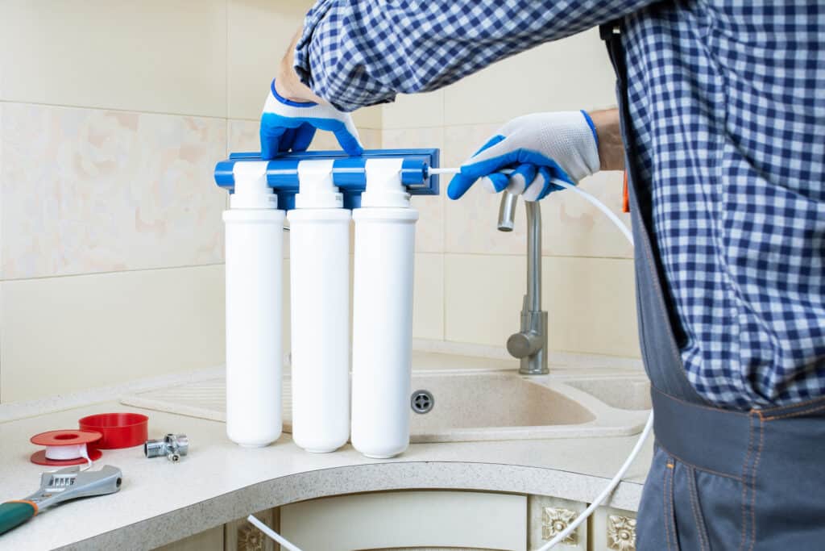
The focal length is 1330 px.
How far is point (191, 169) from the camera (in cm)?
186.6
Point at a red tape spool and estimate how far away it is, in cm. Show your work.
Position in the image: (65, 444)
Edge pixels: (31, 454), (100, 439)
Apparent size = √((100 - 31)² + (454 - 439)²) = 71 px
True size ≈ 7.5 cm
Depth = focal length · true size / apparent size = 1330 · 7.5 / 71 = 140.5 cm
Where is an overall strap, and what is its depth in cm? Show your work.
Position in the image: (646, 254)
Edge pixels: (610, 23), (669, 393)
Apparent size = √((669 - 610)² + (393 - 23)²) = 375 px
True size ≈ 31.5 cm
Depth = focal length · true size / apparent size = 1330 · 31.5 / 375 = 111.7 cm
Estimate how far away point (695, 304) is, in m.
1.075
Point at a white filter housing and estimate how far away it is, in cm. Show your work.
Position in the image: (383, 313)
Edge pixels: (381, 457), (386, 160)
Apparent size = √((386 - 381)² + (457 - 160)²) = 297 px
True size ≈ 31.2 cm
Depth = focal length · true size / apparent size = 1330 · 31.2 / 297 = 139.7 cm
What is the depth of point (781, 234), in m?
1.039
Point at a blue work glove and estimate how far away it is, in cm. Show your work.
Position in the image: (533, 156)
Edge pixels: (450, 181), (595, 137)
Apparent size = √((595 - 450)² + (181 - 137)²) = 152 px
True size ≈ 15.8 cm
Depth = focal length · true size / apparent size = 1330 · 15.8 / 152 = 138.2 cm
